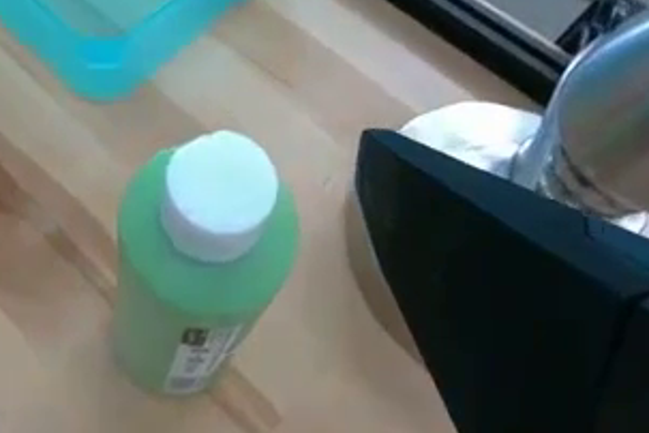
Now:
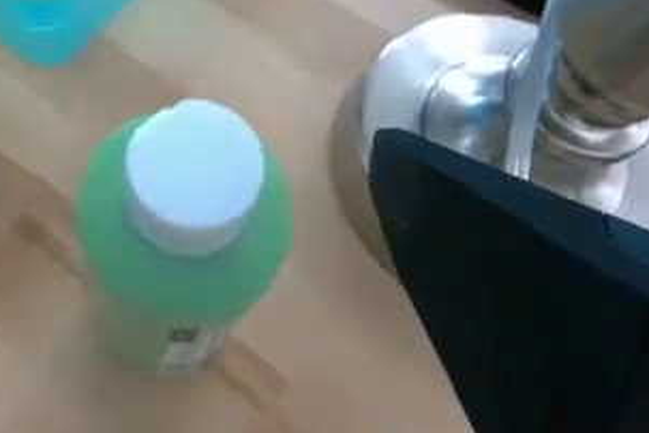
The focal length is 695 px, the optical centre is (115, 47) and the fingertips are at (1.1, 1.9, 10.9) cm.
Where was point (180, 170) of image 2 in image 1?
[210, 183]
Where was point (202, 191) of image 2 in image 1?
[226, 202]
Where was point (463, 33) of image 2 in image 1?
[483, 119]
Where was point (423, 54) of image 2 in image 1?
[442, 134]
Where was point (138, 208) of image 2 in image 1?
[170, 210]
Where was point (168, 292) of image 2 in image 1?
[187, 291]
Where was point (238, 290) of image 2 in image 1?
[246, 295]
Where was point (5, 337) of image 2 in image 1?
[32, 342]
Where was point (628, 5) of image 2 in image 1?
[618, 104]
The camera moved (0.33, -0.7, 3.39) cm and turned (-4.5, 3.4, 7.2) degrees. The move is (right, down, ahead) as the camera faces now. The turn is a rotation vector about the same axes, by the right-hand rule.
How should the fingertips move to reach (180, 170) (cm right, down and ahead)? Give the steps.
In image 1: (210, 183)
Lens distortion: small
Corrected for the turn = (210, 183) rotated by (4.5, -3.4, -7.2) degrees = (180, 116)
Disparity in y = 116 − 170 = -54 px
Pixels from centre = 116 − 47 = 69 px
Depth = (focal length × move down − pixels from centre × move ahead) ÷ disparity = (695 × (-0.7) − 69 × 3.39) ÷ (-54) = (-486.5 − 233.91) ÷ (-54) = -720.41 ÷ (-54) = 13.3 cm
Right of the camera = (x − centre x) × depth ÷ focal length = (180 − 115) × 13.3 ÷ 695 = 1.2 cm
Down from the camera = (y − centre y) × depth ÷ focal length = (170 − 47) × 13.3 ÷ 695 = 2.4 cm
From the fingertips = (right, down, depth) − fingertips = (1.2, 2.4, 13.3) − (1.1, 1.9, 10.9) = (0.1, 0.5, 2.4) cm
Would the fingertips close on that exact spot? no
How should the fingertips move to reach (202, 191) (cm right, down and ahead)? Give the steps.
In image 1: (226, 202)
Lens distortion: small
Corrected for the turn = (226, 202) rotated by (4.5, -3.4, -7.2) degrees = (198, 132)
Disparity in y = 132 − 191 = -59 px
Pixels from centre = 132 − 47 = 85 px
Depth = (focal length × move down − pixels from centre × move ahead) ÷ disparity = (695 × (-0.7) − 85 × 3.39) ÷ (-59) = (-486.5 − 288.15) ÷ (-59) = -774.65 ÷ (-59) = 13.1 cm
Right of the camera = (x − centre x) × depth ÷ focal length = (202 − 115) × 13.1 ÷ 695 = 1.6 cm
Down from the camera = (y − centre y) × depth ÷ focal length = (191 − 47) × 13.1 ÷ 695 = 2.7 cm
From the fingertips = (right, down, depth) − fingertips = (1.6, 2.7, 13.1) − (1.1, 1.9, 10.9) = (0.5, 0.8, 2.2) cm
Would the fingertips close on that exact spot? no
